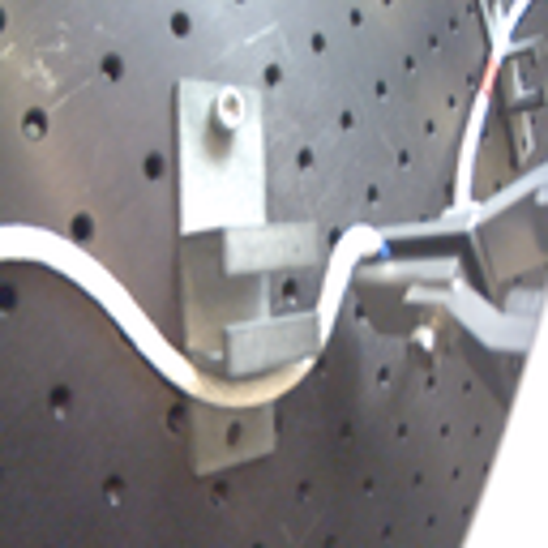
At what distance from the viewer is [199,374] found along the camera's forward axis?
0.410ft

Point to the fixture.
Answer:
[233,280]

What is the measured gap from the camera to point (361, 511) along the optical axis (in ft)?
0.573

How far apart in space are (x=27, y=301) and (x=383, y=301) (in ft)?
0.323

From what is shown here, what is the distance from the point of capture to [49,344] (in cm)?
10.6

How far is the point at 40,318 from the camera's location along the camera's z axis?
10.5cm

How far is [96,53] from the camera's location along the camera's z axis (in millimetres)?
112

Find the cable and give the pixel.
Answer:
[130, 323]

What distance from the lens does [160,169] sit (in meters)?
0.128

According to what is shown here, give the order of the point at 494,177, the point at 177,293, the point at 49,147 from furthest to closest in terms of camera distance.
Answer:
1. the point at 494,177
2. the point at 177,293
3. the point at 49,147

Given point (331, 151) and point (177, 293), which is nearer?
point (177, 293)

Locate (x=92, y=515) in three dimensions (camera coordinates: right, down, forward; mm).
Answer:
(-52, 50, 112)

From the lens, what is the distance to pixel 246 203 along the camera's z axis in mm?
137

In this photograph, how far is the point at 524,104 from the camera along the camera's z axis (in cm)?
23.5

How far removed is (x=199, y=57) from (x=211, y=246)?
1.95 inches

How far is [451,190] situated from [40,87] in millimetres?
184

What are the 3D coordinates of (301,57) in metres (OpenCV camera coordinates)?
(0.009, -0.059, 0.155)

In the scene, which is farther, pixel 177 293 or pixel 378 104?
pixel 378 104

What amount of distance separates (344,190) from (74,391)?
10.8cm
